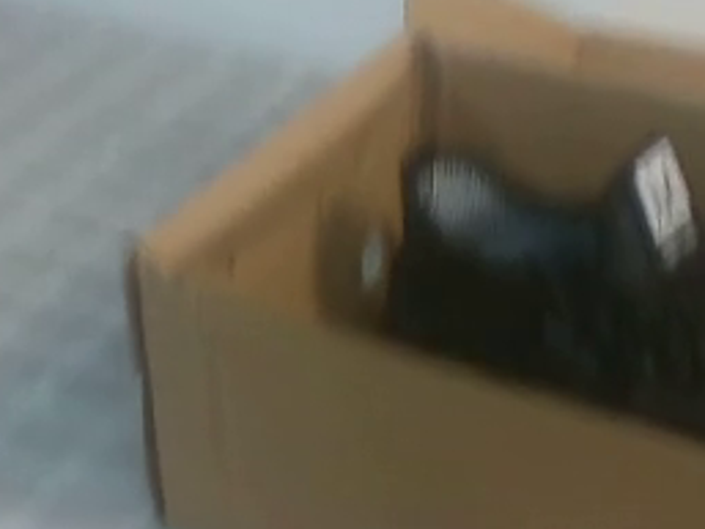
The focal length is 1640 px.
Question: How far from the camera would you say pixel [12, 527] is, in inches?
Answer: Around 25.6 inches.

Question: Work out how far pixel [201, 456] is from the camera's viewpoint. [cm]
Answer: Estimated at 62.6 centimeters.

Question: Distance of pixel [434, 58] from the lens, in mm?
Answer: Somewhere near 740 millimeters.

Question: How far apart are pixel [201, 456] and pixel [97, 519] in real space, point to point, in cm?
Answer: Roughly 6.0 centimeters.

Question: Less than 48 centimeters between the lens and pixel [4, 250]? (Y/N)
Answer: N

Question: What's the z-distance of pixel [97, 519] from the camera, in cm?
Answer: Pixel [97, 519] sits about 65.3 centimeters away.

